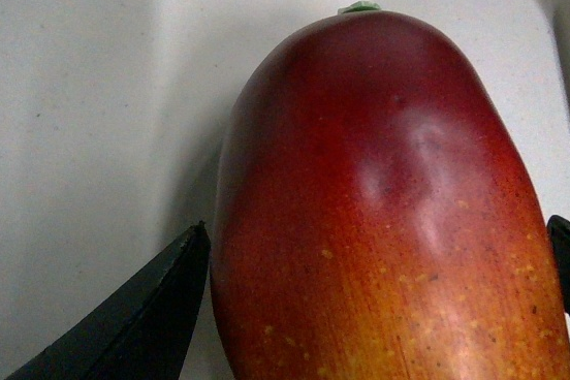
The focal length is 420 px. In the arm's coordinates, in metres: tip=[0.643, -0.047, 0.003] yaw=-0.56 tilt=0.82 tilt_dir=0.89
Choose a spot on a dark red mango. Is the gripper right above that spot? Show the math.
Dark red mango: at (390, 215)
Where the gripper would land: (375, 235)
Error right in the image ≈ -0.005 m, after correcting for the viewing angle (in raw pixels, the point is right of the landing spot)
Error up in the image ≈ 0.000 m
Image right, in the arm's axes = (cos(yaw), sin(yaw)) = (cos(-0.56), sin(-0.56)) = (0.847, -0.531)
Image up, in the arm's axes = (-sin(yaw), cos(yaw)) = (0.531, 0.847)
Move = error right · image right + error up · image up = -0.005 · (0.847, -0.531) + 0.000 · (0.531, 0.847) = (-0.004, 0.003) m
New position = tip + move = (0.643, -0.047) + (-0.004, 0.003) = (0.639, -0.044) m
Length of the move = √((-0.004)² + 0.003²) = 0.005 m
Lined up (within 0.02 m)? 0.005 < 0.02, so yes
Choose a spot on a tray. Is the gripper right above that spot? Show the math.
Tray: at (102, 39)
Where the gripper would land: (375, 235)
Error right in the image ≈ -0.075 m
Error up in the image ≈ 0.058 m
Image right, in the arm's axes = (cos(yaw), sin(yaw)) = (cos(-0.56), sin(-0.56)) = (0.847, -0.531)
Image up, in the arm's axes = (-sin(yaw), cos(yaw)) = (0.531, 0.847)
Move = error right · image right + error up · image up = -0.075 · (0.847, -0.531) + 0.058 · (0.531, 0.847) = (-0.033, 0.089) m
New position = tip + move = (0.643, -0.047) + (-0.033, 0.089) = (0.610, 0.042) m
Length of the move = √((-0.033)² + 0.089²) = 0.095 m
Lined up (within 0.02 m)? 0.095 ≥ 0.02, so no
